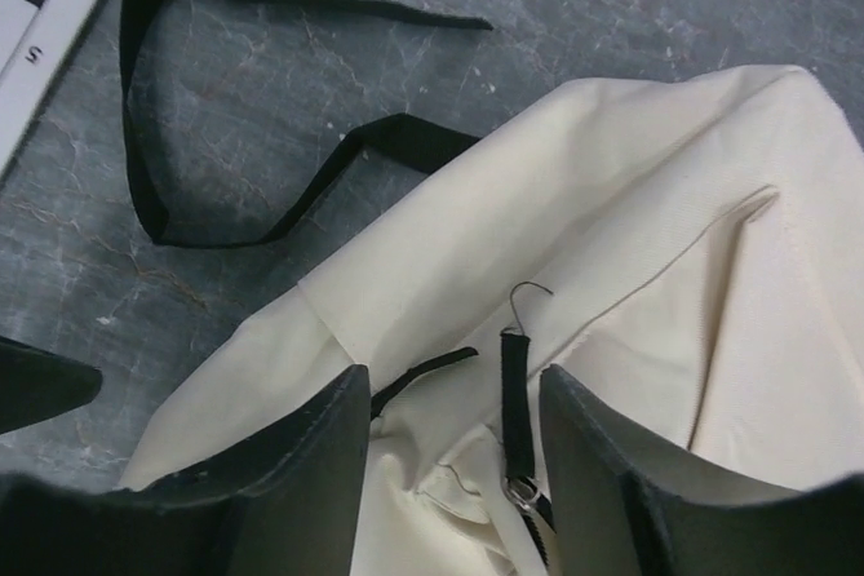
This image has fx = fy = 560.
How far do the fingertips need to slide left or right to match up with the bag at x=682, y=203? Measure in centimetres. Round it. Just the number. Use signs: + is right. 8
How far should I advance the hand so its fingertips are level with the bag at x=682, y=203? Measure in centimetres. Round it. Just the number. 8
